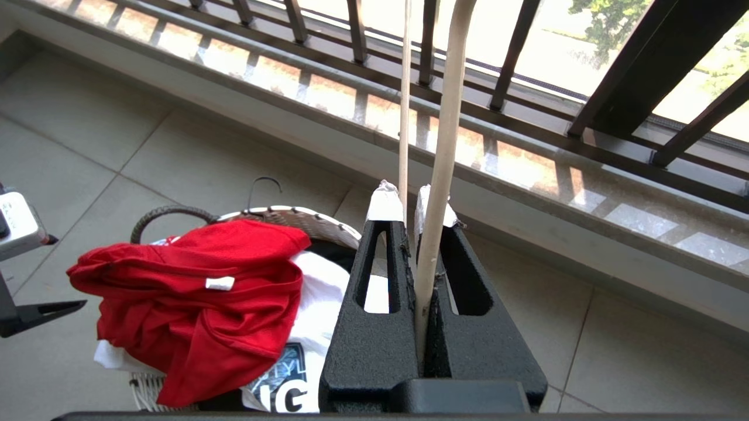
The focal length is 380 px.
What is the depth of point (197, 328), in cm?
43.6
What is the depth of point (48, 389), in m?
0.80
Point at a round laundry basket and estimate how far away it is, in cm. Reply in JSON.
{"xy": [323, 228], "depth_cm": 54.8}
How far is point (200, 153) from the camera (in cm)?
101.0
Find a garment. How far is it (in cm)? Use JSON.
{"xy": [203, 334], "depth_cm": 43.5}
